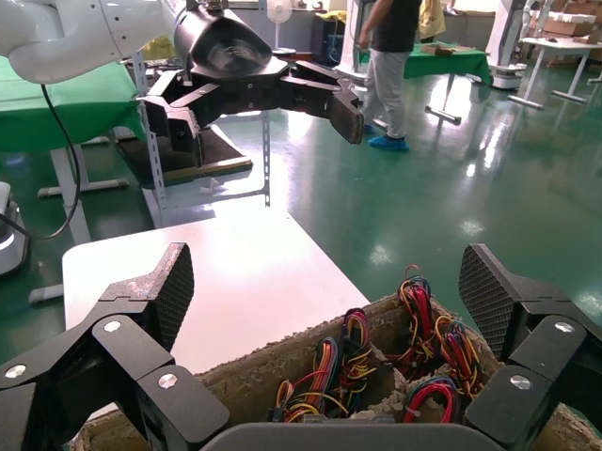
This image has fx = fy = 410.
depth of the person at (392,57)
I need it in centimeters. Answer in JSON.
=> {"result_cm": 269}
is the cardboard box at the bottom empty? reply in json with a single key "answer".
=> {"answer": "no"}
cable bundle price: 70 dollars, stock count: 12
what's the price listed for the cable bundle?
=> 70 dollars
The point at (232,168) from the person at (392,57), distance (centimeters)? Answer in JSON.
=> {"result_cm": 155}
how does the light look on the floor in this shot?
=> bright, with shiny reflections
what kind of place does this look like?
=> it looks like an indoor workshop or lab with a glossy green floor.
